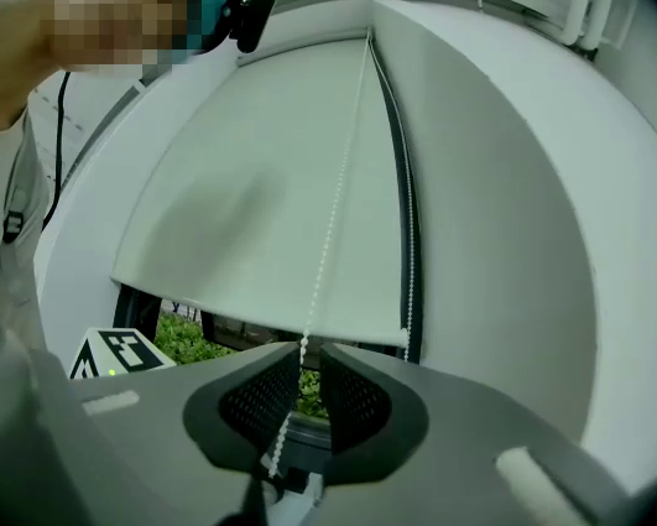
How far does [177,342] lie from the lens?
27.43 inches

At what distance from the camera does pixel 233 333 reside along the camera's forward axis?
63.5cm

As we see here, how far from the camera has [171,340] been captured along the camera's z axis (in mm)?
685

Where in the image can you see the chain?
(332,227)

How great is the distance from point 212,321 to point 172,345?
11.85 inches

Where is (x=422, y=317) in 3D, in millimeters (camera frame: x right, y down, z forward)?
(132, 77, 247)

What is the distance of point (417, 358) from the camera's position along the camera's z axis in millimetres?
233

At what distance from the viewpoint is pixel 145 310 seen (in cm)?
41.3

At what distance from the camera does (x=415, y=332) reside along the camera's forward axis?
0.243 metres

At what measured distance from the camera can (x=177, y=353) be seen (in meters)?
0.635

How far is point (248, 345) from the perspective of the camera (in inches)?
24.57

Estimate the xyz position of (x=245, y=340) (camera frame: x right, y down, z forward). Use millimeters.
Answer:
(-303, 292, 628)
